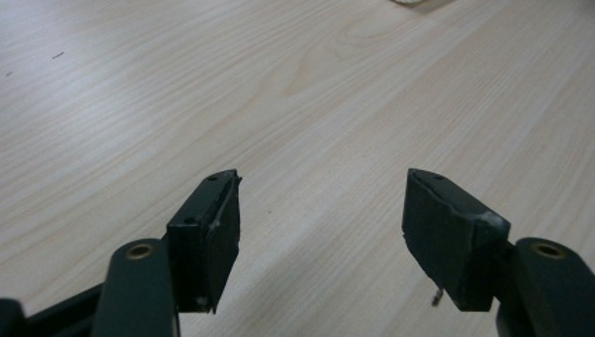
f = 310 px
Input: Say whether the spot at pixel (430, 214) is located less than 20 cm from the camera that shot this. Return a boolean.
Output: True
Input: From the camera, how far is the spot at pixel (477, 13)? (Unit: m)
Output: Around 0.339 m.
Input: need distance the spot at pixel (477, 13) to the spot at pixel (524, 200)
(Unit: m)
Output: Around 0.257 m.
